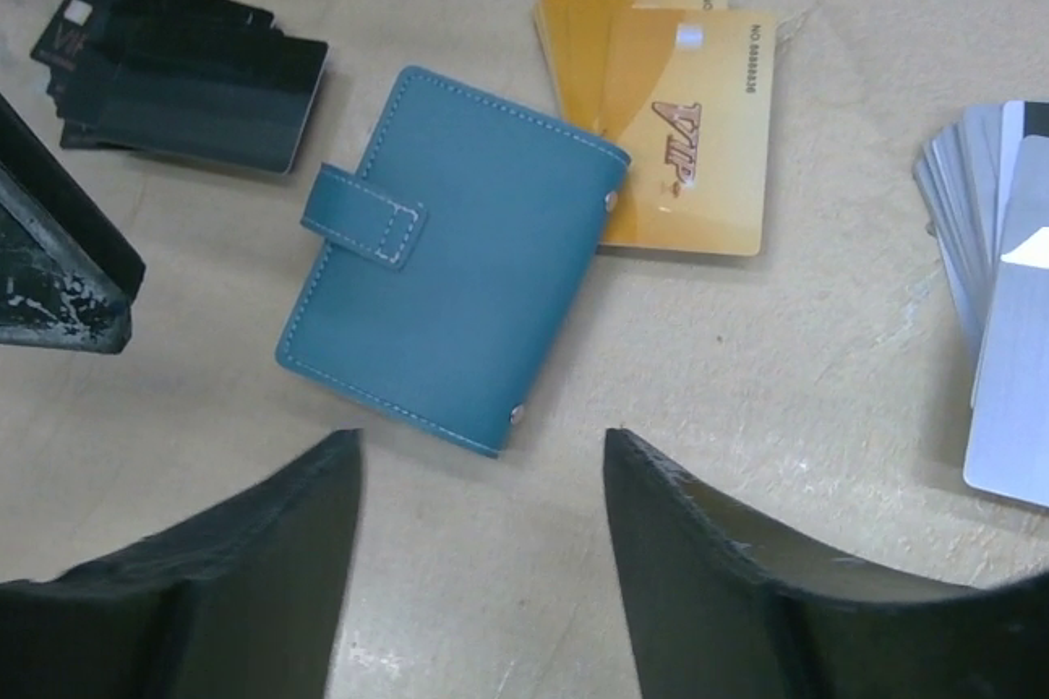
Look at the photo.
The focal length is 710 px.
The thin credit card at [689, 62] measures five centimetres across.
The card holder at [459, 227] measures nine centimetres across.
